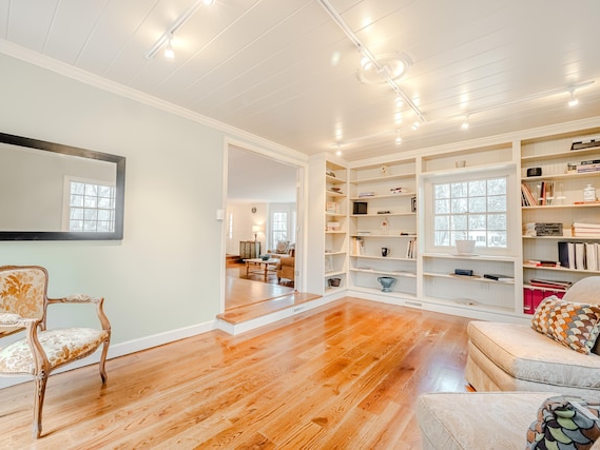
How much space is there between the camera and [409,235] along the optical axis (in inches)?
169

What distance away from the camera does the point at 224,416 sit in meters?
1.64

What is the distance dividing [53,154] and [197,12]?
154 cm

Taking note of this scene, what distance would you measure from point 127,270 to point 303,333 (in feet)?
6.25

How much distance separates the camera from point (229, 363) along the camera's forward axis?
2316mm

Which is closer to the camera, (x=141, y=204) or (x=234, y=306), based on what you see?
(x=141, y=204)

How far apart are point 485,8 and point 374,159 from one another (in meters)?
3.07

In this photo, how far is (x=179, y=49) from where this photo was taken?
6.22 feet

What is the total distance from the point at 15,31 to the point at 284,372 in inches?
120

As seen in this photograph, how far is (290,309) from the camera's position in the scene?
3.70 meters

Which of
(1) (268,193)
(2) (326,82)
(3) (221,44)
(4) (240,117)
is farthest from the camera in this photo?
(1) (268,193)

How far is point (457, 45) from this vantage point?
188 cm

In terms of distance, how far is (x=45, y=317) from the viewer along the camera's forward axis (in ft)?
6.22

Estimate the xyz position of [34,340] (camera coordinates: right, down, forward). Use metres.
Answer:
(-1.45, 0.63, 1.44)

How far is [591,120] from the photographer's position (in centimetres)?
304

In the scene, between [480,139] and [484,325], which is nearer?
[484,325]

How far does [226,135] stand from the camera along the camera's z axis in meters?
3.25

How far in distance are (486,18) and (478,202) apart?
9.47 ft

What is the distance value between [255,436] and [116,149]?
97.1 inches

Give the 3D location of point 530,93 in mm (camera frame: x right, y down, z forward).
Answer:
(2075, -1187, 2500)

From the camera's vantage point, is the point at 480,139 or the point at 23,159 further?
the point at 480,139

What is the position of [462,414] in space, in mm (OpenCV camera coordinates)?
(615, 722, 1048)

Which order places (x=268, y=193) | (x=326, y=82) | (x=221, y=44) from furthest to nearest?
(x=268, y=193)
(x=326, y=82)
(x=221, y=44)
